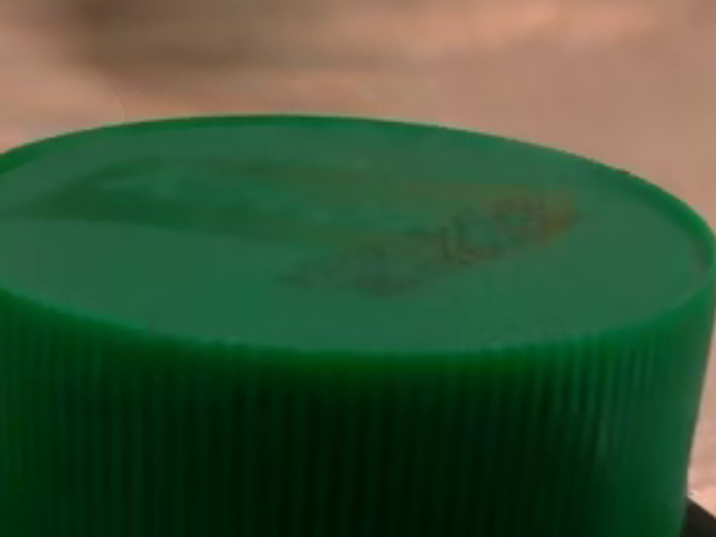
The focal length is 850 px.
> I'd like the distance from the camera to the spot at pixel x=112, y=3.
22.3 centimetres
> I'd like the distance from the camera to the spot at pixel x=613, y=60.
26.2 centimetres
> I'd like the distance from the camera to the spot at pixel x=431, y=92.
25.0 centimetres
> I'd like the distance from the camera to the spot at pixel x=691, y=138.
27.3 centimetres
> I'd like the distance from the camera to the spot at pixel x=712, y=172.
27.7 centimetres
